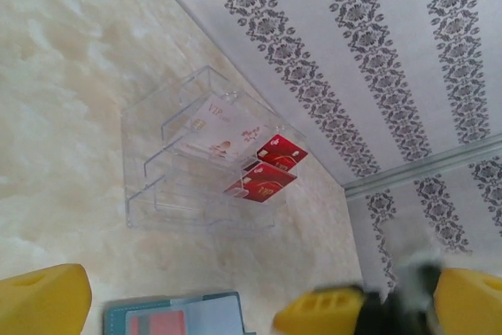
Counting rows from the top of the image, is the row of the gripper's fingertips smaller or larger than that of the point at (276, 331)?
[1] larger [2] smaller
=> [2] smaller
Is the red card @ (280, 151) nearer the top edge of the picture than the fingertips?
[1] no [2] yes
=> [2] yes
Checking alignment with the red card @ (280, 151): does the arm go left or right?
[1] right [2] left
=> [1] right
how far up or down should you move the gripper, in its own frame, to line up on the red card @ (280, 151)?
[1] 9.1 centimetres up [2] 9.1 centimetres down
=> [2] 9.1 centimetres down
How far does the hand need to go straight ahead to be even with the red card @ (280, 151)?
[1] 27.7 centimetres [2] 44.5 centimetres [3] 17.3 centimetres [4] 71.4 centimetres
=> [1] 27.7 centimetres
